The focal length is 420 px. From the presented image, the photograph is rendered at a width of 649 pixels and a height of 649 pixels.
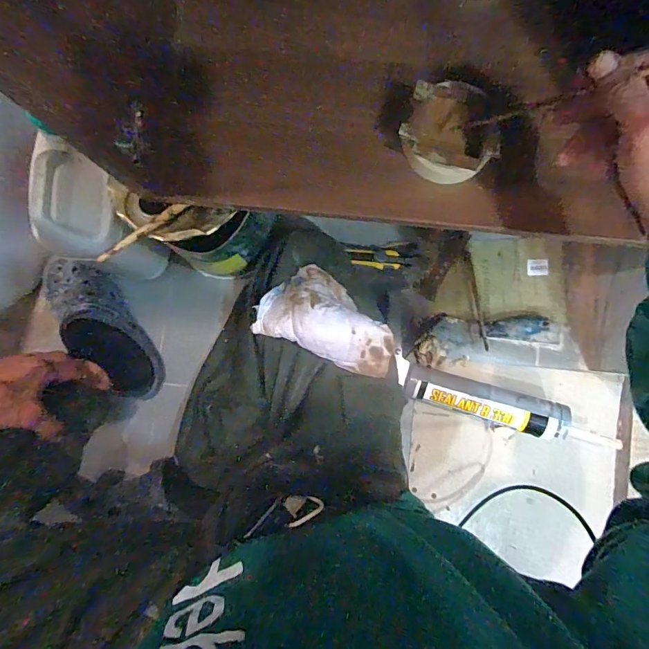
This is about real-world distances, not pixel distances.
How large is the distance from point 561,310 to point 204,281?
569 millimetres

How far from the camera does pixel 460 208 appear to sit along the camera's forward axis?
0.635 metres

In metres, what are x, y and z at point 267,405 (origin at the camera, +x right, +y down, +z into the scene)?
(-0.076, 0.108, 0.557)

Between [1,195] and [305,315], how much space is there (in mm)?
454

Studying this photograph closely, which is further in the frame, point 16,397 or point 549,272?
point 549,272

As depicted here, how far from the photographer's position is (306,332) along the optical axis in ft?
1.655

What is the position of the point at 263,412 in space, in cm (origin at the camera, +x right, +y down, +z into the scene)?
(-8.0, 11.7, 55.6)

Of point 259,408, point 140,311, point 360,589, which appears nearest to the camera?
point 360,589

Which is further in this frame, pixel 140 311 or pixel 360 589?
pixel 140 311

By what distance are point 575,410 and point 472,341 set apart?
0.190 meters

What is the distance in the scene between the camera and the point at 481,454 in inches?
25.55

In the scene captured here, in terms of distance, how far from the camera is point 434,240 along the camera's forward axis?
0.655 m

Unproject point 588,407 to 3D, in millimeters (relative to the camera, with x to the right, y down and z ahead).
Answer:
(410, 128, 650)

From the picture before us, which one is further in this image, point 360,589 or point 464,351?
point 464,351

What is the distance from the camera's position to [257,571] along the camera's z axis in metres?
0.377

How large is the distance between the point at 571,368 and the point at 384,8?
0.565 m

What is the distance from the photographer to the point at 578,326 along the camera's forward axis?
653 mm

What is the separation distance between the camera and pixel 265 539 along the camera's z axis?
1.321 feet

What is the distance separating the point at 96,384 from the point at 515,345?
0.605 meters

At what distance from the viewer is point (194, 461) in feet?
1.862

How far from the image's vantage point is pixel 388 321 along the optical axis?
0.659 meters

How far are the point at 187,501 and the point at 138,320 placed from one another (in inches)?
11.11

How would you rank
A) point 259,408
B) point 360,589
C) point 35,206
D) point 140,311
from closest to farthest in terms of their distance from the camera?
1. point 360,589
2. point 35,206
3. point 259,408
4. point 140,311
